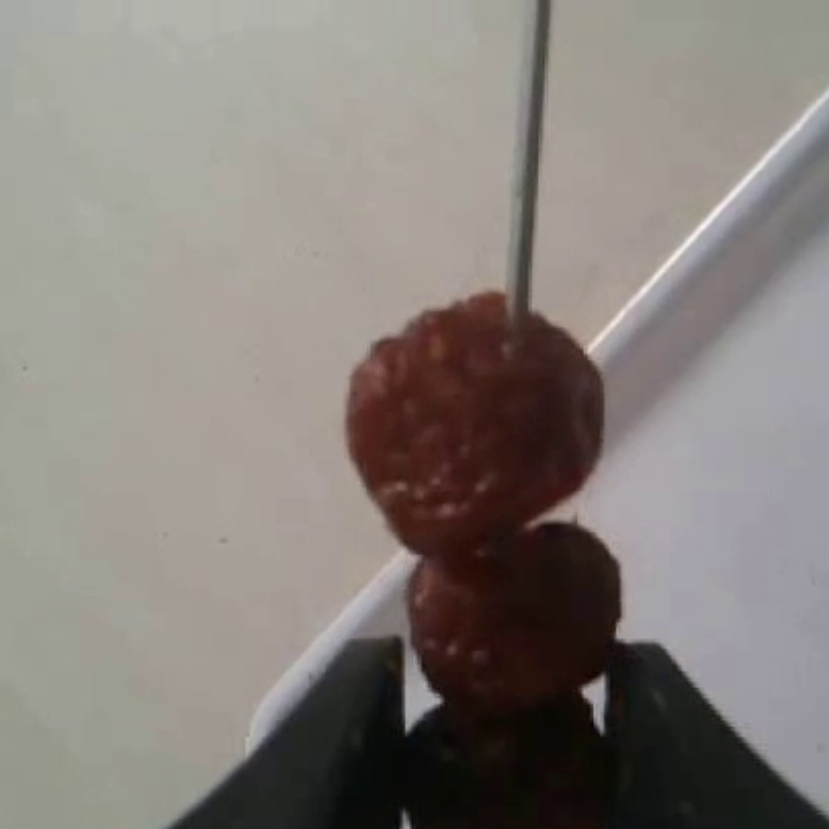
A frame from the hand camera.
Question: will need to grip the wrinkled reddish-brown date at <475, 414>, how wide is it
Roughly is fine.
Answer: The wrinkled reddish-brown date at <475, 414>: about 3 centimetres.

